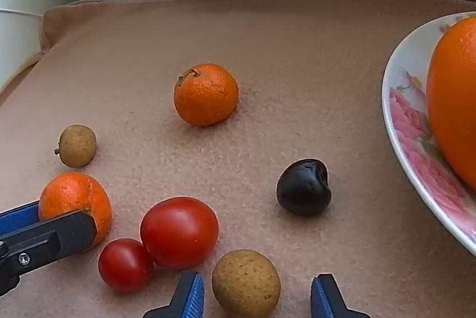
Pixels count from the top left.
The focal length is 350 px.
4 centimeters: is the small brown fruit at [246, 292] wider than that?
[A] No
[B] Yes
A
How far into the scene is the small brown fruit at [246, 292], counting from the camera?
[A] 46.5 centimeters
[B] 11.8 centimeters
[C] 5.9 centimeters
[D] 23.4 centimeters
B
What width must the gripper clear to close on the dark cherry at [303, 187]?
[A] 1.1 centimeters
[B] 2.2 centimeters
B
